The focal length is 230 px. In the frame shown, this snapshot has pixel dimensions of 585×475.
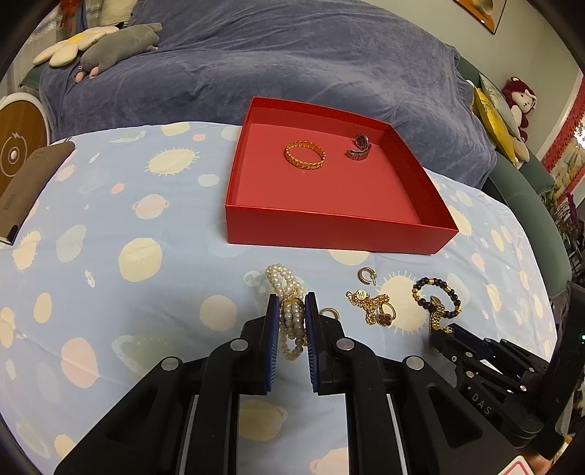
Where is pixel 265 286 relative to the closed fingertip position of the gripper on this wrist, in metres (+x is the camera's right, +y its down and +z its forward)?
(-0.023, -0.001, 0.053)

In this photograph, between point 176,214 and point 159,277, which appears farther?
point 176,214

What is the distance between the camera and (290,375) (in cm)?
14.8

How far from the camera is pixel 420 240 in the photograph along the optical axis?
0.696 ft

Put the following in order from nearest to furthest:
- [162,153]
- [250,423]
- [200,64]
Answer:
[250,423], [162,153], [200,64]

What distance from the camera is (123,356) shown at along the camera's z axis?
0.12m

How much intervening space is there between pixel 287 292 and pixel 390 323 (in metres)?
0.12

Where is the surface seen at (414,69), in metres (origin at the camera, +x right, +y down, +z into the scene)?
(0.649, -0.952, 0.815)

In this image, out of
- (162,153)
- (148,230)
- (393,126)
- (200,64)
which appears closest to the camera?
(148,230)

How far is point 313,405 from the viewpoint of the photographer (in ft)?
0.45

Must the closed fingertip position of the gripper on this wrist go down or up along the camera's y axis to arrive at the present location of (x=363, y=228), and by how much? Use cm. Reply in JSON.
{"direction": "up", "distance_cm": 5.0}

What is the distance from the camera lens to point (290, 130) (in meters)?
0.33

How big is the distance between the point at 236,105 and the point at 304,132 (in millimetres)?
440

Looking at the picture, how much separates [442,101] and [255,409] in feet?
4.50

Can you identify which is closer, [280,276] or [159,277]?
[280,276]

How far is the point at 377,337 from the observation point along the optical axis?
0.18 metres

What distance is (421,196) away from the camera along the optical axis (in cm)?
26.7

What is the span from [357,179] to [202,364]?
0.937ft

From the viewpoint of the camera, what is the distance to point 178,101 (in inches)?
22.59

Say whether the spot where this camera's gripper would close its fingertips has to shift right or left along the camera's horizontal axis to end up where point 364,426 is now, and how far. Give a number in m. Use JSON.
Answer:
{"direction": "right", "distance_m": 0.018}

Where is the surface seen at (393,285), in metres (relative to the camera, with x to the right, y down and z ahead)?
(0.100, 0.041, 0.211)

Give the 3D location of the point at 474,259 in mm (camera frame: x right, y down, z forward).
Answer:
(278, 22, 268)

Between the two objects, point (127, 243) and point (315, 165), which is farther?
point (315, 165)

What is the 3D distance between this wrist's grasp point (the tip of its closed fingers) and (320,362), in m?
0.06

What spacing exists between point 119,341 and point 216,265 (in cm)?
10.8

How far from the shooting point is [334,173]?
0.29 metres

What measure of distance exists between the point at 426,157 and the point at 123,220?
3.245 ft
